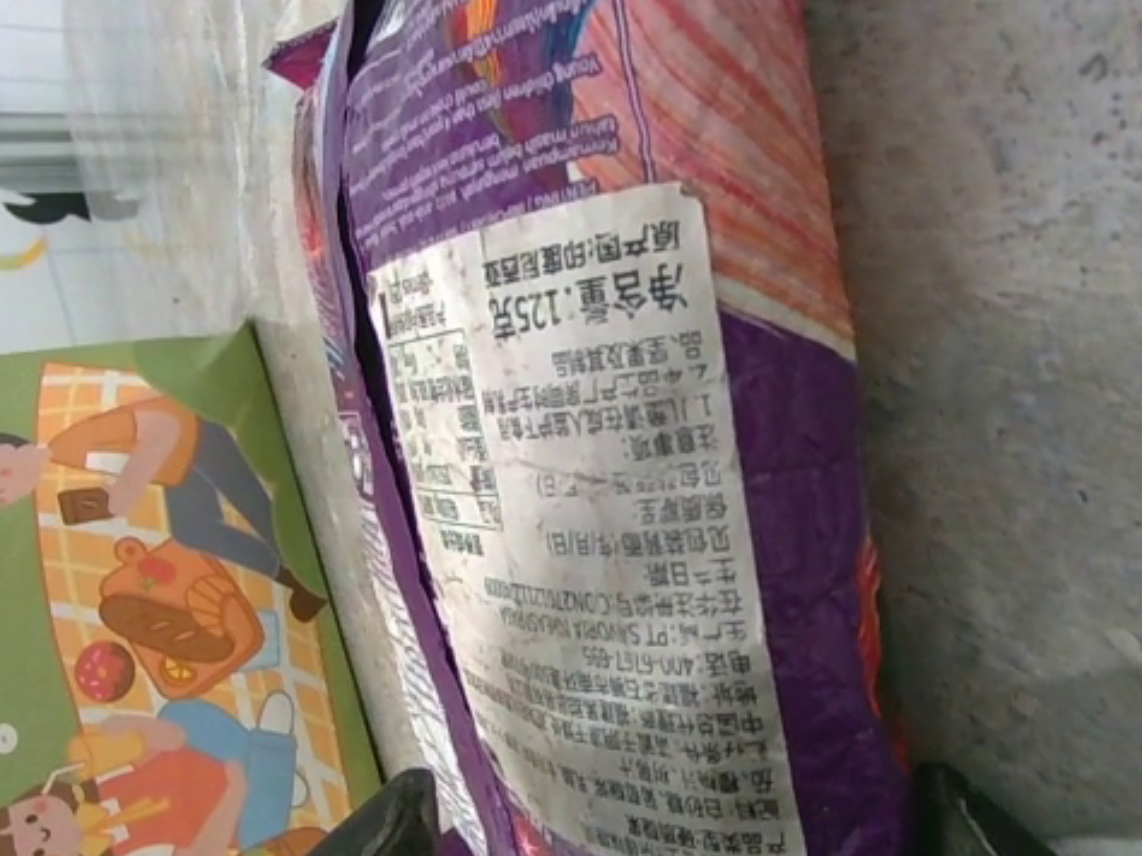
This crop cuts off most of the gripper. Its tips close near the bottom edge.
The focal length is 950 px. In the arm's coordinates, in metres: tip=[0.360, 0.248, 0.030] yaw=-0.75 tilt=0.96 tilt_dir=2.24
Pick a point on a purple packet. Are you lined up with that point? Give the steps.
Purple packet: pixel (601, 497)
Where the gripper would land if lowered vertically: (677, 818)
Error right in the image ≈ -0.001 m
Error up in the image ≈ 0.036 m
Image right, in the arm's axes = (cos(yaw), sin(yaw)) = (cos(-0.75), sin(-0.75)) = (0.732, -0.682)
Image up, in the arm's axes = (-sin(yaw), cos(yaw)) = (0.682, 0.732)
Move = error right * image right + error up * image up = -0.001 * (0.732, -0.682) + 0.036 * (0.682, 0.732) = (0.024, 0.027) m
Target = tip + move = (0.360, 0.248) + (0.024, 0.027) = (0.384, 0.275) m
Length of the move = sqrt(0.024^2 + 0.027^2) = 0.036 m
Lined up (within 0.02 m)? 0.036 >= 0.02, so no
